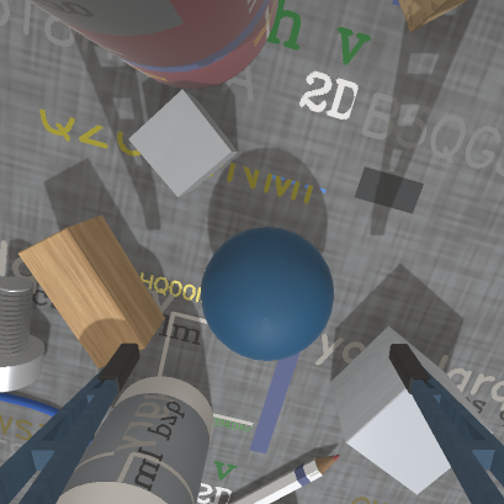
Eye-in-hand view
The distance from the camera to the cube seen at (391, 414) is 16 centimetres.
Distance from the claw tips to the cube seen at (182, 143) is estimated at 9 centimetres.
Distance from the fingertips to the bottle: 7 centimetres.
